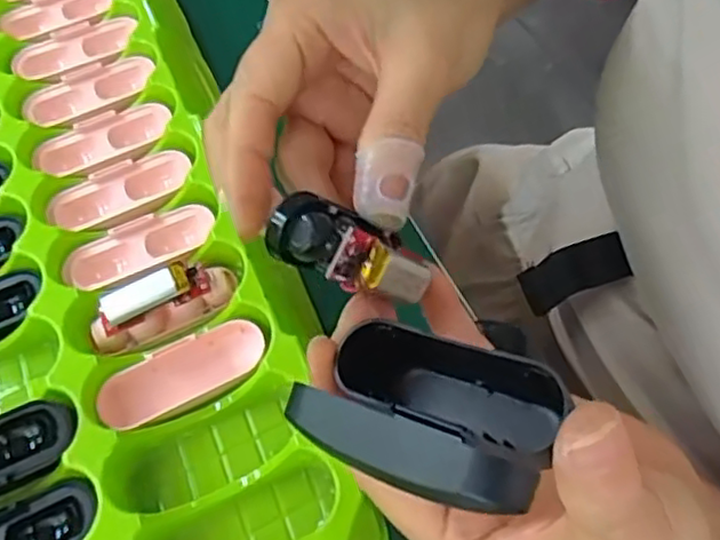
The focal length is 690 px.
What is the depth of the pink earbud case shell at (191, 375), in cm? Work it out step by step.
Endpoints: (98, 415), (265, 337)
Physical size ~ 7.3 cm
Size in the image = sqrt((265 - 98)**2 + (415 - 337)**2) = 184 px
Distance = focal length * physical size / size in the image = 690 * 7.3 / 184 = 27.4 cm
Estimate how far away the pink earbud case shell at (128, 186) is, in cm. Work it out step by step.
Endpoints: (48, 221), (191, 162)
Physical size ~ 7.1 cm
Size in the image = sqrt((191 - 48)**2 + (221 - 162)**2) = 155 px
Distance = focal length * physical size / size in the image = 690 * 7.1 / 155 = 31.6 cm
